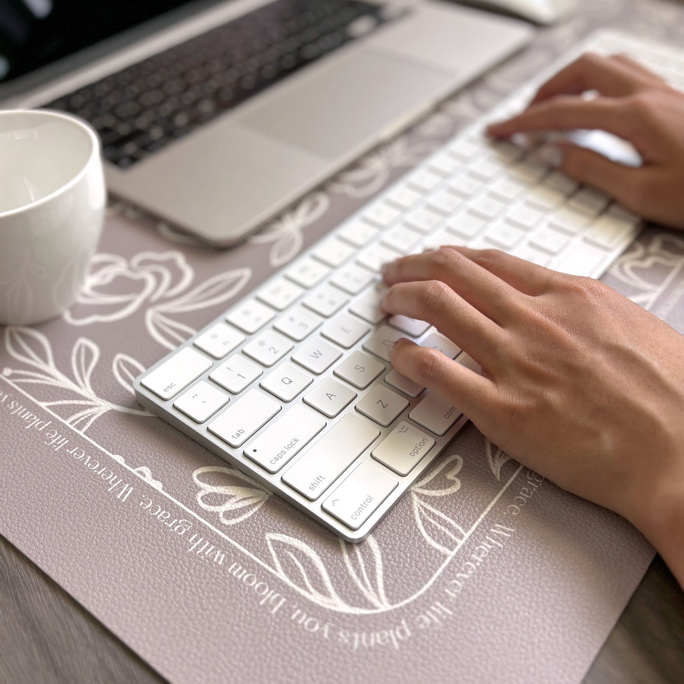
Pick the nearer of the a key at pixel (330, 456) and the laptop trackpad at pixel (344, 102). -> a key
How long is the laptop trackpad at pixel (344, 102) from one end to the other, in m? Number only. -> 0.114
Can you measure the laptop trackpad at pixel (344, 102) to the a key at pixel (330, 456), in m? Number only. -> 0.226
